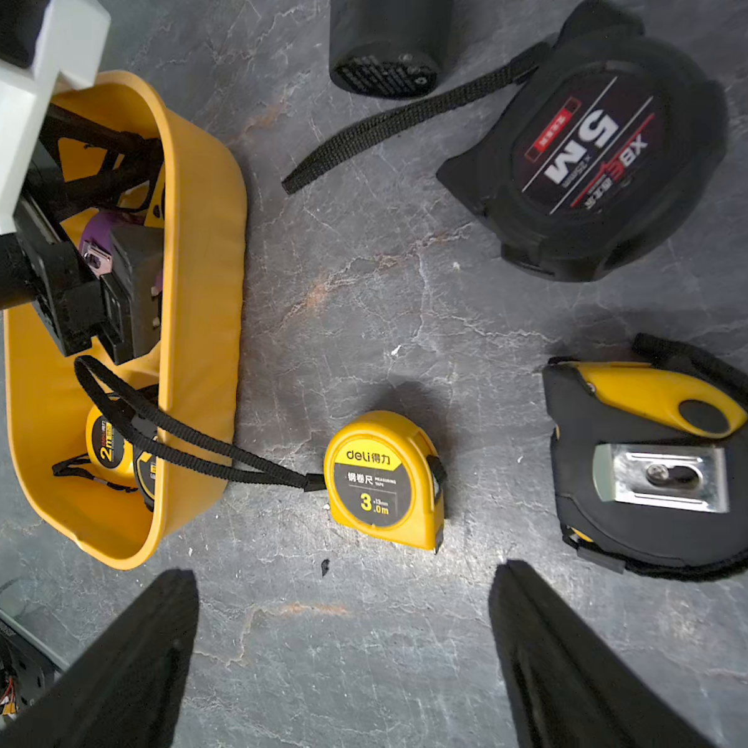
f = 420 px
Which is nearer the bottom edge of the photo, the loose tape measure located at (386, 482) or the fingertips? The fingertips are nearer the bottom of the photo than the loose tape measure located at (386, 482).
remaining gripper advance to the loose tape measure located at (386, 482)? 86 mm from the fingertips.
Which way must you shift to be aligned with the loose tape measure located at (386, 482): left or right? Hmm, right.
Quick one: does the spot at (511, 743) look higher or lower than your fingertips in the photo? In the photo, the spot at (511, 743) appears lower than the fingertips.
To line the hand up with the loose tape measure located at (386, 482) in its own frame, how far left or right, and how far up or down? Move the gripper 18 mm right and 42 mm down.
